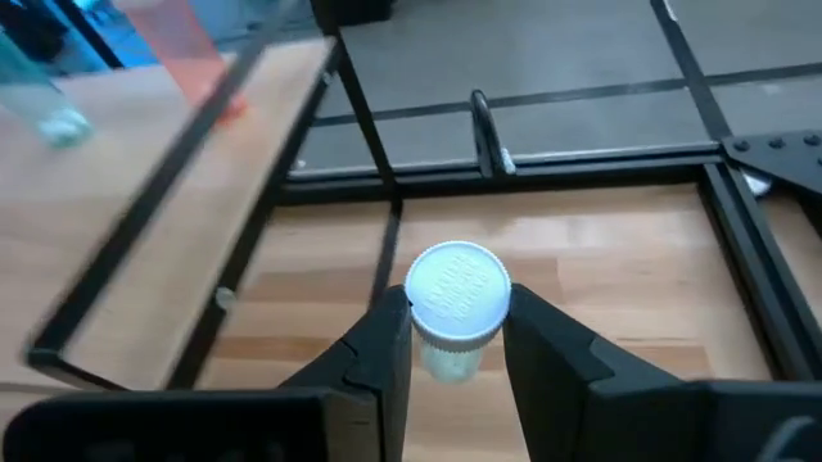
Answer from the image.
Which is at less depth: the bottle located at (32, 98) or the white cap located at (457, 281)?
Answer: white cap
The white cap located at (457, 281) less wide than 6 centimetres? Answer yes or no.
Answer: Yes
